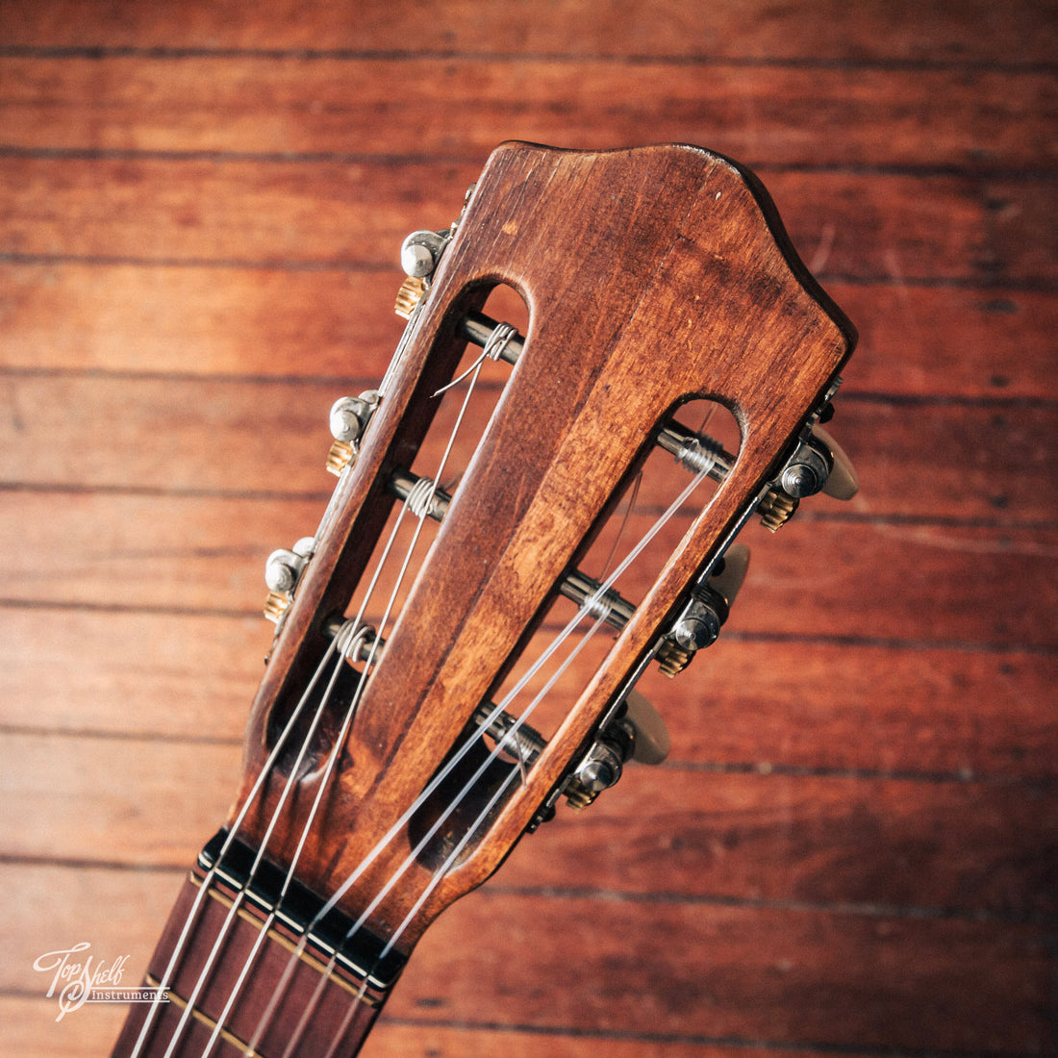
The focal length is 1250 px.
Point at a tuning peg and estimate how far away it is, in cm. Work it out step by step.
Location: (646, 730)
Edges: (633, 690), (657, 763)
Size in pixels = √((657 − 633)² + (763 − 690)²) = 77 px
Real size ≈ 1.7 cm
Depth = focal length × real size / size in pixels = 1250 × 1.7 / 77 = 27.6 cm
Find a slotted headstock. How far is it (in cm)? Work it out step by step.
Location: (528, 517)
Edges: (318, 892), (725, 162)
Size in pixels = √((725 − 318)² + (892 − 162)²) = 836 px
Real size ≈ 17.3 cm
Depth = focal length × real size / size in pixels = 1250 × 17.3 / 836 = 25.9 cm
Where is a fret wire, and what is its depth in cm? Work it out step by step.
Location: (292, 945)
Edges: (192, 878), (379, 1003)
Size in pixels = √((379 − 192)² + (1003 − 878)²) = 225 px
Real size ≈ 5.3 cm
Depth = focal length × real size / size in pixels = 1250 × 5.3 / 225 = 29.4 cm
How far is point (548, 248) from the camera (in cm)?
24.5
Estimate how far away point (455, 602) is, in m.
0.264
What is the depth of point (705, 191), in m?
0.233
